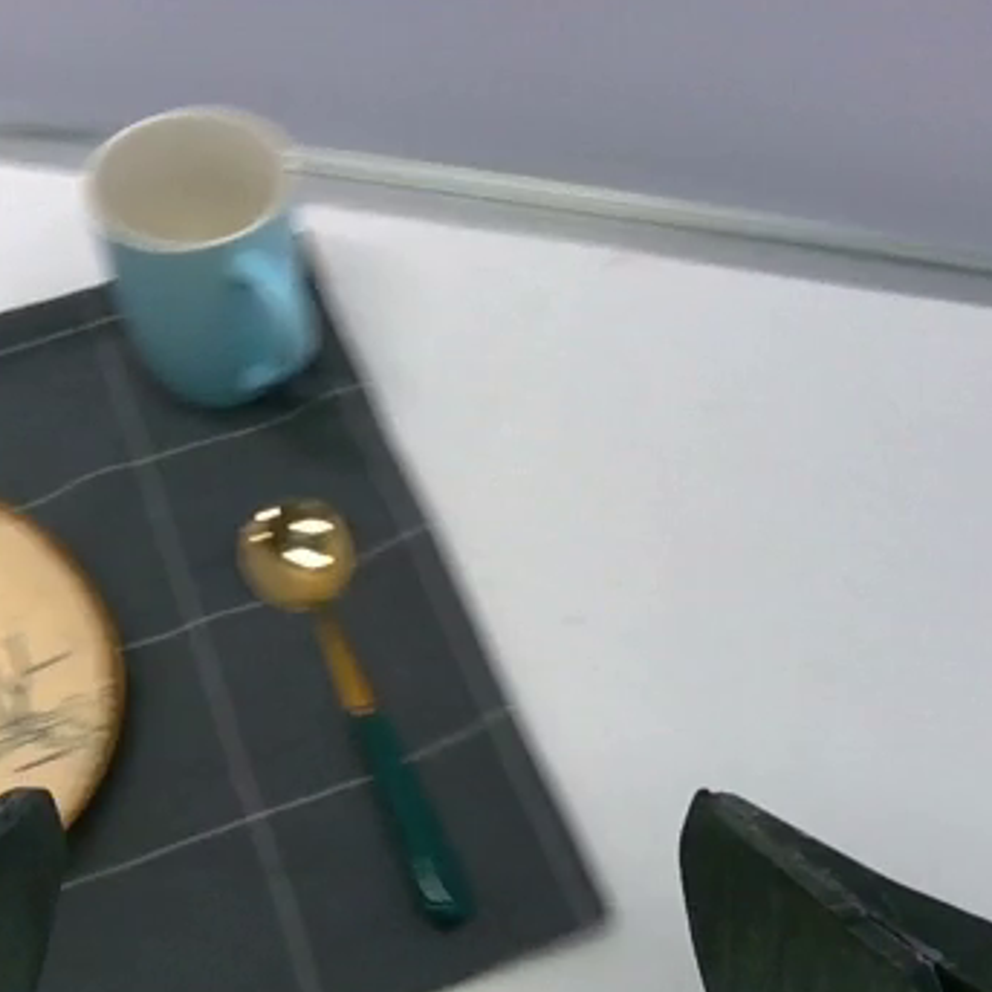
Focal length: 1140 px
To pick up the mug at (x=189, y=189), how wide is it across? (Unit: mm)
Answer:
72
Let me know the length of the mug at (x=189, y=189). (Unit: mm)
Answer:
122
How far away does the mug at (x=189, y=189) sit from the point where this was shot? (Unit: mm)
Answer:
475
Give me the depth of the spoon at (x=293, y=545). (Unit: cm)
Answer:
46.4
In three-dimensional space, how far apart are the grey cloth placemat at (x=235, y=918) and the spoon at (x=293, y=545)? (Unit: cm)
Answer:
15.2
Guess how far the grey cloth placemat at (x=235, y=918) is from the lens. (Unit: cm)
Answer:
39.9
